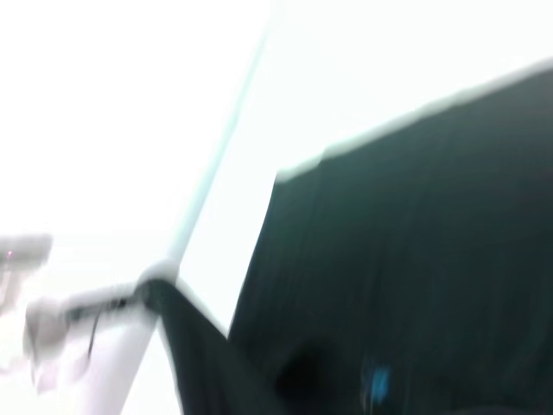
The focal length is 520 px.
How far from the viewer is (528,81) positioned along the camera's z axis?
38.9 centimetres

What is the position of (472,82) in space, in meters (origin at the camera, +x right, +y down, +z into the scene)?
(0.157, -0.104, 0.436)

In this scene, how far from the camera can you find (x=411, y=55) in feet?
1.731

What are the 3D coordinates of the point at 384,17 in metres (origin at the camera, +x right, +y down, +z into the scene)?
(0.119, -0.220, 0.607)

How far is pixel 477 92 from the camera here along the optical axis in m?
0.427

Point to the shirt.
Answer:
(415, 277)

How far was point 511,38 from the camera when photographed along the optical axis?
16.48 inches

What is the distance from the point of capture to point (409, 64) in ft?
1.721

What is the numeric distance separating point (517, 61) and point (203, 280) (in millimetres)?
486

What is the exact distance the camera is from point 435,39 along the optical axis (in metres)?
0.504

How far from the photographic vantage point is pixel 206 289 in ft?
2.333

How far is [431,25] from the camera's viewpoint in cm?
51.9

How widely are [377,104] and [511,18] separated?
0.152m

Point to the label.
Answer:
(378, 380)
